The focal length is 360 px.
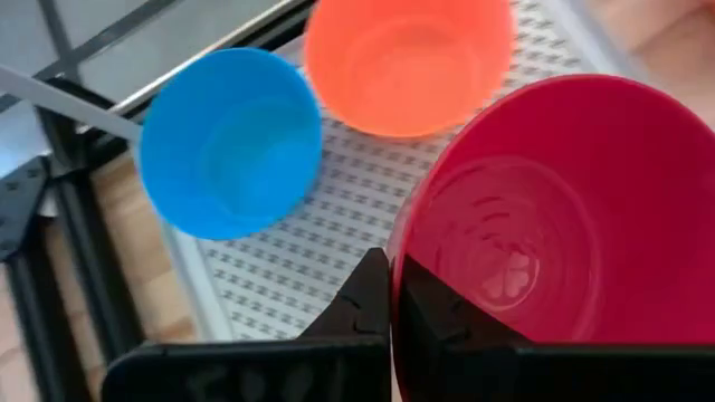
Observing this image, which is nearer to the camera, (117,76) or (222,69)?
(222,69)

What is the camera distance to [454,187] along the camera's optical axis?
0.448 feet

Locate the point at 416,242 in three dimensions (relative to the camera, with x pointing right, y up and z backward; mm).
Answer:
(20, -14, -133)

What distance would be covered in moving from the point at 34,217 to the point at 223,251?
151 mm

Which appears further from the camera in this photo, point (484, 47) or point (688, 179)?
point (484, 47)

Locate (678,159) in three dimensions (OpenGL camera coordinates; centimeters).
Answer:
(9.8, 1.4, -11.0)

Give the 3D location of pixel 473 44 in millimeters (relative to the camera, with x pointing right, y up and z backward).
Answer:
(72, 102, -230)

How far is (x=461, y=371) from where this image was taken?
0.054 m

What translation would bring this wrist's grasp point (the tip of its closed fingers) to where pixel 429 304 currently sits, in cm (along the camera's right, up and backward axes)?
(0.4, -0.1, 3.7)

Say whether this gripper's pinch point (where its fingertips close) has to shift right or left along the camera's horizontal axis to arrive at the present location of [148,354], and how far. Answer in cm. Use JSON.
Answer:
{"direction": "left", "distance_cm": 3.1}

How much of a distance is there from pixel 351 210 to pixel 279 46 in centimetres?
13.2

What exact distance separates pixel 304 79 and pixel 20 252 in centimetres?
25.2

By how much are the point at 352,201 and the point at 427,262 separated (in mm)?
115

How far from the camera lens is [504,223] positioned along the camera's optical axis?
0.464ft

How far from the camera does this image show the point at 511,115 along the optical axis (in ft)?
0.361

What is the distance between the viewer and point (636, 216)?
129 millimetres

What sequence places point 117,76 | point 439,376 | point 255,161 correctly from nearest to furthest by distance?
point 439,376 → point 255,161 → point 117,76

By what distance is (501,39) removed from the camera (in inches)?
7.93

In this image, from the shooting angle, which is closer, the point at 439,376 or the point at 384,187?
the point at 439,376

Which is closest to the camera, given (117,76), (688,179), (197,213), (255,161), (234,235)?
(688,179)

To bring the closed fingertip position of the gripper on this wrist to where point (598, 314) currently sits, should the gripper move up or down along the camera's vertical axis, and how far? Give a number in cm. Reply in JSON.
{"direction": "down", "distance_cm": 2.4}

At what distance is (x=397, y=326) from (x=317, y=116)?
149 mm

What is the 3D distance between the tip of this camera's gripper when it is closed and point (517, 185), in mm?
65

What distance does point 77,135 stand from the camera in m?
0.267

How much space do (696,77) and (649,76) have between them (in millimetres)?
25

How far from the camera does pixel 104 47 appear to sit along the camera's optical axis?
1417 mm

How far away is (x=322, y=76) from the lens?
21.9cm
